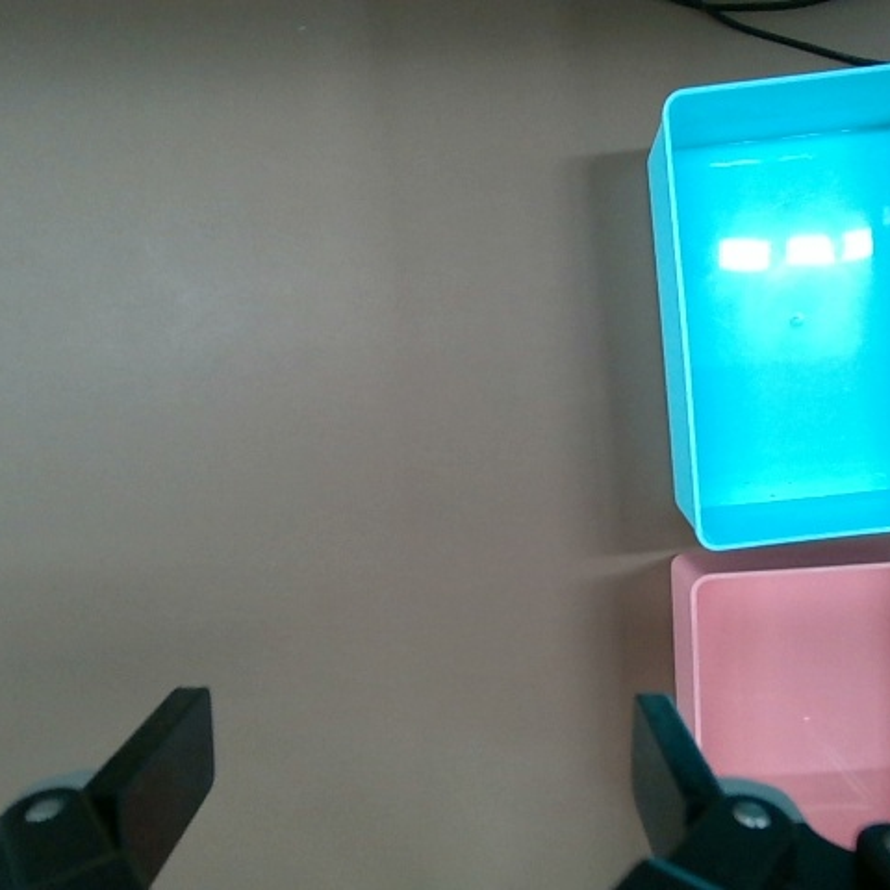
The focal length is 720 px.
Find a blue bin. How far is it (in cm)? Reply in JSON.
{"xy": [675, 334], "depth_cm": 52.1}
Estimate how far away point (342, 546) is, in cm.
61.4
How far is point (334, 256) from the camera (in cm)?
59.2
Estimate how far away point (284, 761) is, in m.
0.63
